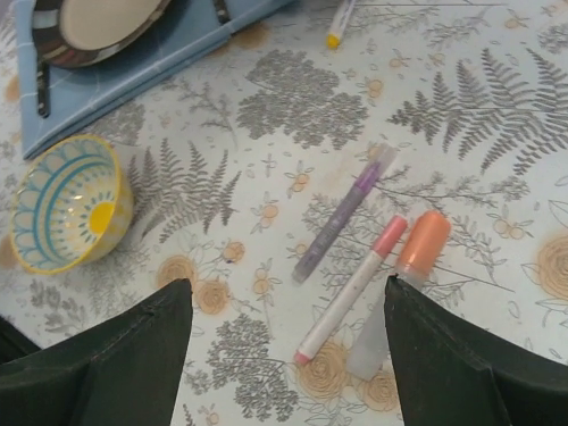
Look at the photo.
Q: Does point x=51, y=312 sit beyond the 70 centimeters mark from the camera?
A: Nope.
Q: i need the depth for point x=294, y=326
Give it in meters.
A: Depth: 0.321 meters.
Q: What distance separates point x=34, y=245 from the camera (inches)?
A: 15.4 inches.
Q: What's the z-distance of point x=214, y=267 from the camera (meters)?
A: That's 0.363 meters.
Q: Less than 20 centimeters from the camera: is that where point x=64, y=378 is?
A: Yep.
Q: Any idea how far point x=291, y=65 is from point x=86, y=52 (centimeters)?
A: Straight line: 24.1 centimeters.
